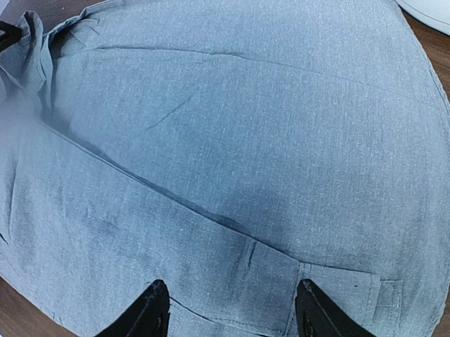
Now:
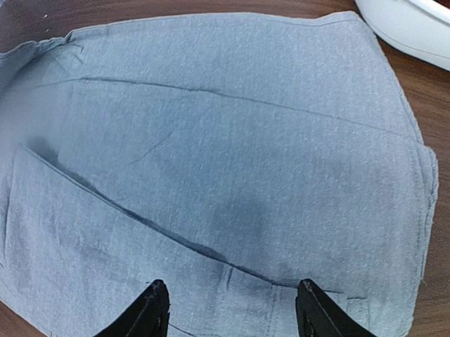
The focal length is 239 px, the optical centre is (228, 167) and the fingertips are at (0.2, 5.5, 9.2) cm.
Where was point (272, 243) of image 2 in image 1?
[300, 214]
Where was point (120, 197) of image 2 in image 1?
[134, 164]
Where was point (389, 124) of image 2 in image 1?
[420, 94]
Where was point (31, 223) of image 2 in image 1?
[37, 196]
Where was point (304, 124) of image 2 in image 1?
[332, 88]
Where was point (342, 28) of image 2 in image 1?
out of view
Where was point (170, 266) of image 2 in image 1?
[186, 238]
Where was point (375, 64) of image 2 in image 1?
[402, 34]
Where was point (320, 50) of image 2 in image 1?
[346, 19]
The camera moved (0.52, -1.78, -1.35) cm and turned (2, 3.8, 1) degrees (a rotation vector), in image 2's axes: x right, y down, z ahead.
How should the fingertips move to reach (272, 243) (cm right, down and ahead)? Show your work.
Match in image 1: (300, 214)
Lens distortion: too large to triangulate
Depth ~ 14.7 cm
Right of the camera ~ 2.8 cm
Down from the camera ~ 4.9 cm
From the fingertips = (right, down, depth) - fingertips = (2.8, 4.9, 14.7) - (0.2, 5.5, 9.2) = (2.6, -0.6, 5.5) cm
Is that point where the fingertips would close? no
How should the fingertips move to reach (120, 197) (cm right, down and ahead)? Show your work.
Match in image 1: (134, 164)
Lens distortion: too large to triangulate
Depth ~ 16.4 cm
Right of the camera ~ -8.0 cm
Down from the camera ~ 2.3 cm
From the fingertips = (right, down, depth) - fingertips = (-8.0, 2.3, 16.4) - (0.2, 5.5, 9.2) = (-8.2, -3.2, 7.2) cm
Is that point where the fingertips would close? no
